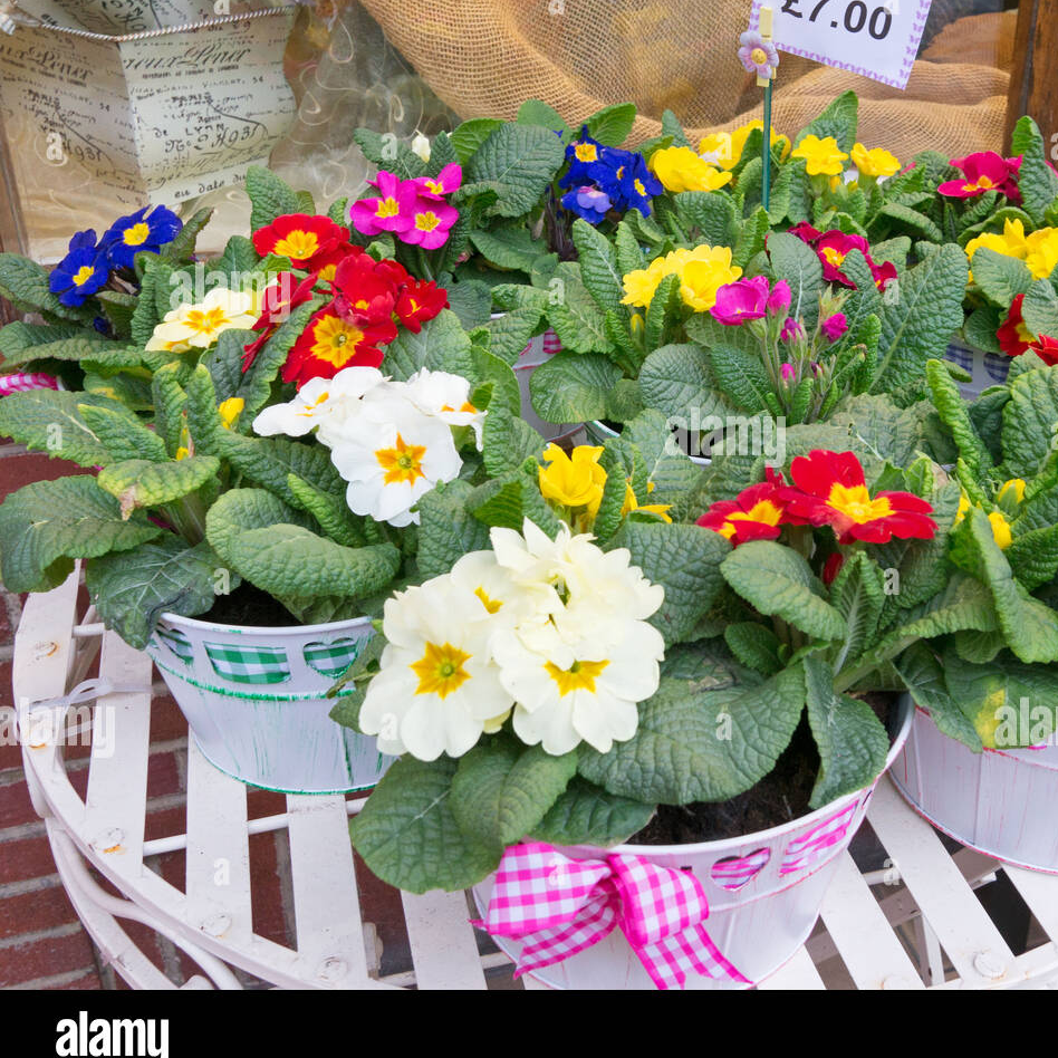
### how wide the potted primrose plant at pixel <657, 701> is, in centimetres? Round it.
29 cm.

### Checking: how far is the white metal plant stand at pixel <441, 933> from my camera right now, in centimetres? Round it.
80 cm.

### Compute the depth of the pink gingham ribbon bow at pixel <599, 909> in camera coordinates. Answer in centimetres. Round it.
72 cm.

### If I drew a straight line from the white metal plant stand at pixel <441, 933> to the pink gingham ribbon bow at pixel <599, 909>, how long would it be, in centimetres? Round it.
12 cm.

